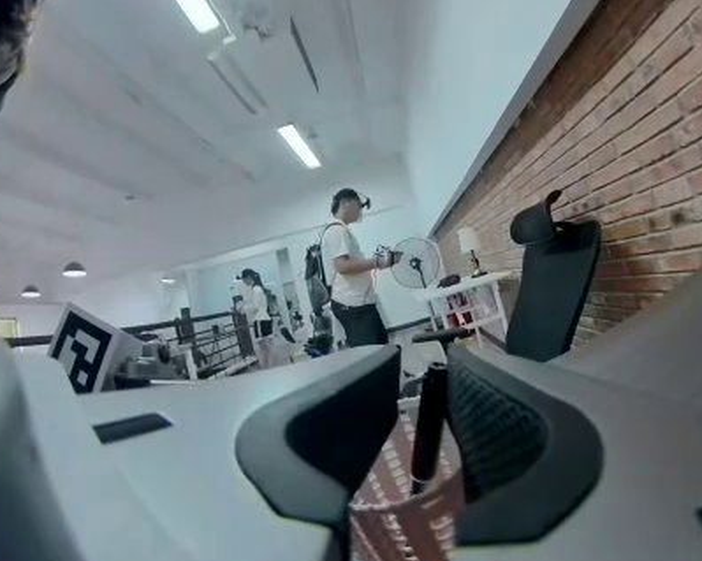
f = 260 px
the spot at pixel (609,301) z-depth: 69 cm.
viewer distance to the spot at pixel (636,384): 17 cm.
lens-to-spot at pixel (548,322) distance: 74 cm.
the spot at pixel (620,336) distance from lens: 26 cm.
